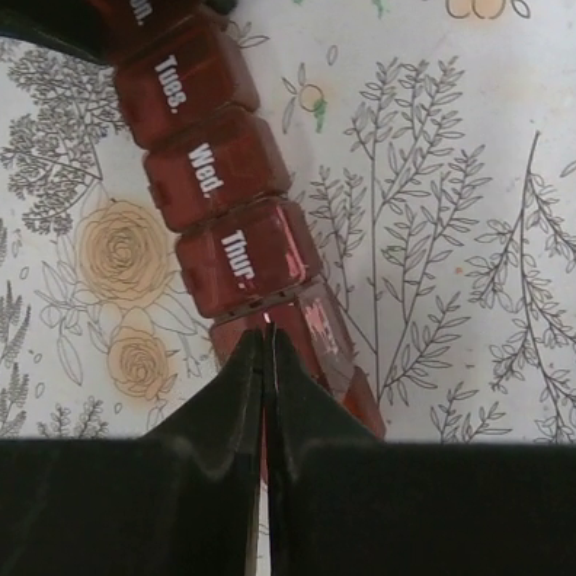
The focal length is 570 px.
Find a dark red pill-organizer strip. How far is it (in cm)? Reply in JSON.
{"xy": [220, 182], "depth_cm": 17.1}
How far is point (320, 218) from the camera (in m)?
0.19
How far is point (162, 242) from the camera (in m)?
0.20
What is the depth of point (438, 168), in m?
0.17
